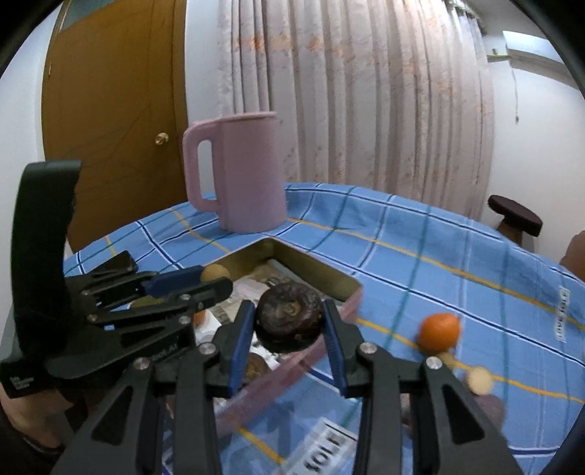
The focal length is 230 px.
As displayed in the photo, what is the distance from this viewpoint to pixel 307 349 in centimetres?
15.4

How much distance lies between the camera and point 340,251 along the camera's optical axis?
1.099 feet

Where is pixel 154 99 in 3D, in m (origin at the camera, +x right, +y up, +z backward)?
(-0.592, 0.679, -0.702)

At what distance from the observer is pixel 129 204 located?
848mm

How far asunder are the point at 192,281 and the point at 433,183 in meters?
1.73

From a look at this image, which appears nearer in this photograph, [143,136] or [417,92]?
[143,136]

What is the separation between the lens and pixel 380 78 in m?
0.88

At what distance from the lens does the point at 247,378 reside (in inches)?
5.71

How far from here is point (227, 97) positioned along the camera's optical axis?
2.407 ft

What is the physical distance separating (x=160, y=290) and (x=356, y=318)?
184mm

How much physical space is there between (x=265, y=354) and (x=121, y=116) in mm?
1092

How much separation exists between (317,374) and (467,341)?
172 millimetres

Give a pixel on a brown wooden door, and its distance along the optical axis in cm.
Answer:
(116, 120), 64.8 cm

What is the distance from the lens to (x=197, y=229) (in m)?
0.42

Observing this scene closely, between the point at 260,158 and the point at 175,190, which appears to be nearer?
the point at 260,158

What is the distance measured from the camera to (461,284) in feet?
0.80

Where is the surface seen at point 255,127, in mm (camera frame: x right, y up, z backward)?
(-49, 195, -316)

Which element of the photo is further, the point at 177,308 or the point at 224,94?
the point at 224,94
